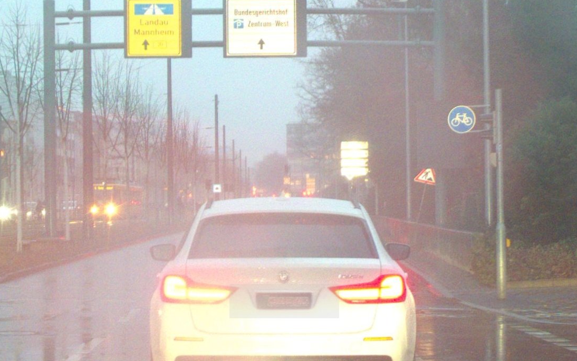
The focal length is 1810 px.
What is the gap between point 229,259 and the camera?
11394 millimetres

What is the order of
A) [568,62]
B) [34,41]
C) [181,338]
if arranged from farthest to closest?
[34,41] > [568,62] > [181,338]

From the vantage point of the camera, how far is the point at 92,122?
50.7 metres

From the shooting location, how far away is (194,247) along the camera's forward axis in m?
11.5

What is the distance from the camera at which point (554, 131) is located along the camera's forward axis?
35.6 m

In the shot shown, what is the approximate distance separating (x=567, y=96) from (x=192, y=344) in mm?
26292

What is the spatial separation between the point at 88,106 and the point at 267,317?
39816 millimetres

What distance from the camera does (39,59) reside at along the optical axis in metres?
46.2

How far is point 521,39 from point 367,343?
30.2m

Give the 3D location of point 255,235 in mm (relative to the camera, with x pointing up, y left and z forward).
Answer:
(-344, 211, 11432)

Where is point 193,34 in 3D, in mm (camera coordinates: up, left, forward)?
(4067, 2655, 50814)

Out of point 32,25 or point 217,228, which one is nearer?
point 217,228

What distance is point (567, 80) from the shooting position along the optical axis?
132ft

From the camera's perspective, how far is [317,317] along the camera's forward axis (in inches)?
448

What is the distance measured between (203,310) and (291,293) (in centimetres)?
57

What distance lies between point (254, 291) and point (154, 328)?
75 centimetres

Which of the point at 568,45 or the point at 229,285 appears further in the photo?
the point at 568,45

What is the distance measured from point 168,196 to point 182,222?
10.8 inches

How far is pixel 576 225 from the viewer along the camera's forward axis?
35.3 meters

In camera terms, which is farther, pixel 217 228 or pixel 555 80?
pixel 555 80

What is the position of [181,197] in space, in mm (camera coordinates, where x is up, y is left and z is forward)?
(-103, 676, 11375)

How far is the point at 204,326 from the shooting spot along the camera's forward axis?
11.4m

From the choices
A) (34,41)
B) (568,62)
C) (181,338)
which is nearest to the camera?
(181,338)
